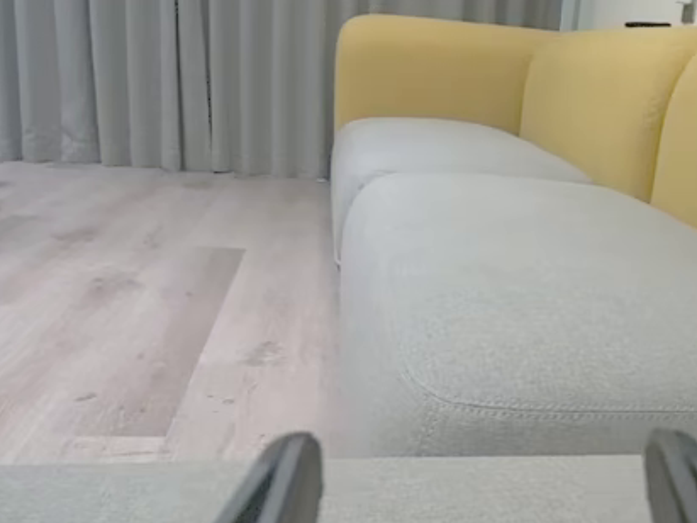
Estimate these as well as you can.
Which is closer: the surface at (307,309), the surface at (521,318)? Reply in plain English.
Answer: The surface at (521,318) sits closer.
which of the surface at (419,94) and the surface at (2,342) does the camera see from farther away
Reply in plain English.
Answer: The surface at (419,94) sits farther back.
closer to camera: the surface at (14,345) or the surface at (680,338)? Reply in plain English.
Answer: The surface at (680,338), it seems.
Less than 1m between the lens and the surface at (406,33)? Answer yes or no.
Answer: no
Find the distance between the surface at (680,338) and the surface at (2,342). Give it in metres. Reply in plain English.
Answer: approx 1.34m
